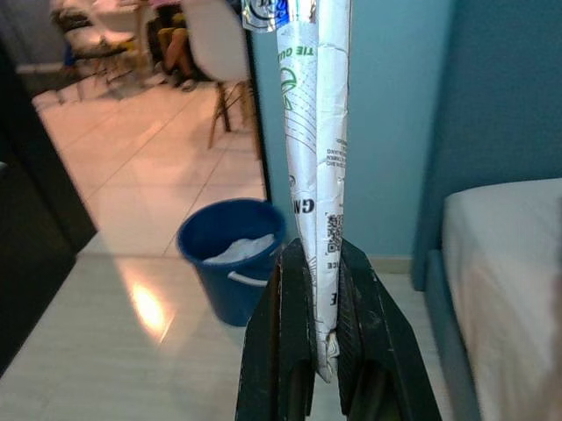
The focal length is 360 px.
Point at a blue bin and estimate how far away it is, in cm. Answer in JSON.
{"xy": [234, 285], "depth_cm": 87.2}
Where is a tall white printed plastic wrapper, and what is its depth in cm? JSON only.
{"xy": [332, 15], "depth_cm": 7.9}
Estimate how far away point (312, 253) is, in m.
0.081
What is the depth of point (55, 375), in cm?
94.4
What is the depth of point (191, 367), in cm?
92.2
